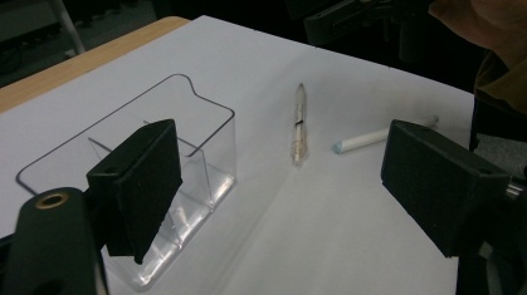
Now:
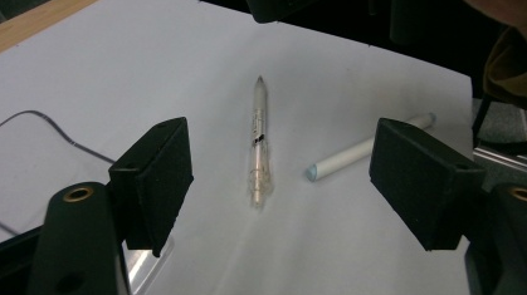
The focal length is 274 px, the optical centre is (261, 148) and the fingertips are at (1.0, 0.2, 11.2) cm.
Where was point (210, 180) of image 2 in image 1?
[263, 146]
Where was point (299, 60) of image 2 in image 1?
[332, 74]
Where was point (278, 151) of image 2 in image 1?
[313, 131]
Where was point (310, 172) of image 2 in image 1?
[336, 146]
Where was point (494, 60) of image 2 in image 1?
[482, 75]
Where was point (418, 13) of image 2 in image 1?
[419, 37]
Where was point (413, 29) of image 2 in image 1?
[416, 48]
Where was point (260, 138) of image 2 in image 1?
[300, 122]
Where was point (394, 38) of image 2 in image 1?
[402, 57]
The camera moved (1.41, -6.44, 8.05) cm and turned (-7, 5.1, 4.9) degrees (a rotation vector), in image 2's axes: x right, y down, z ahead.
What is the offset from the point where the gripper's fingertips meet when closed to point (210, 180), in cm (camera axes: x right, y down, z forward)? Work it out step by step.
In image 1: (263, 146)
Lens distortion: small
With the camera's turn undone = (263, 146) rotated by (7, -5.1, -4.9) degrees = (237, 113)
Disparity in y = 113 − 180 = -67 px
Pixels from centre = 113 − 148 = -35 px
Depth = (focal length × move down − pixels from centre × move ahead) / disparity = (274 × (-6.44) − (-35) × 8.05) / (-67) = (-1764.56 − (-281.75)) / (-67) = -1482.81 / (-67) = 22.1 cm
Right of the camera = (x − centre x) × depth / focal length = (210 − 261) × 22.1 / 274 = -4.1 cm
Down from the camera = (y − centre y) × depth / focal length = (180 − 148) × 22.1 / 274 = 2.6 cm
Offset = (right, down, depth) − fingertips = (-4.1, 2.6, 22.1) − (1.0, 0.2, 11.2) = (-5.1, 2.4, 10.9) cm
Between the fingers? no
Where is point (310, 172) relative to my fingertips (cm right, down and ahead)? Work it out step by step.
In image 1: (336, 146)
Lens distortion: small
With the camera's turn undone = (336, 146) rotated by (7, -5.1, -4.9) degrees = (309, 107)
Disparity in y = 107 − 172 = -65 px
Pixels from centre = 107 − 148 = -41 px
Depth = (focal length × move down − pixels from centre × move ahead) / disparity = (274 × (-6.44) − (-41) × 8.05) / (-65) = (-1764.56 − (-330.05)) / (-65) = -1434.51 / (-65) = 22.1 cm
Right of the camera = (x − centre x) × depth / focal length = (310 − 261) × 22.1 / 274 = 4.0 cm
Down from the camera = (y − centre y) × depth / focal length = (172 − 148) × 22.1 / 274 = 1.9 cm
Offset = (right, down, depth) − fingertips = (4.0, 1.9, 22.1) − (1.0, 0.2, 11.2) = (3.0, 1.7, 10.9) cm
Between the fingers? no
